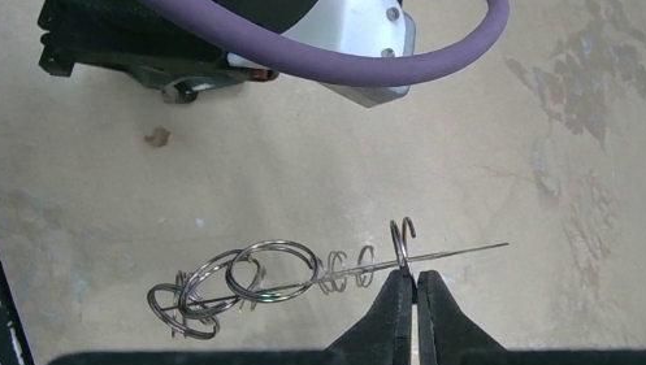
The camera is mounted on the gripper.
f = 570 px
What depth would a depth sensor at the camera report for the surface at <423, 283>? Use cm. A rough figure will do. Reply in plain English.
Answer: The distance between the lens and the surface at <423, 283> is 13 centimeters.
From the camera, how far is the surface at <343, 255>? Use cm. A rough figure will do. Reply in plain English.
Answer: The distance from the camera to the surface at <343, 255> is 37 centimeters.
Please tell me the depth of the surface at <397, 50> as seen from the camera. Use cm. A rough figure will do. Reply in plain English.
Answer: The camera depth at the surface at <397, 50> is 23 centimeters.
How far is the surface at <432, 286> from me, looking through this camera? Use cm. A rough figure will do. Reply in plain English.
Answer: The image puts the surface at <432, 286> at a depth of 12 centimeters.
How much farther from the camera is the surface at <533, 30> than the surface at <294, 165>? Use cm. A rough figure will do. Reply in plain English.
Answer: With the surface at <294, 165> set to zero depth, the surface at <533, 30> sits at 9 centimeters.
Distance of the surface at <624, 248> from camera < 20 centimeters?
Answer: no
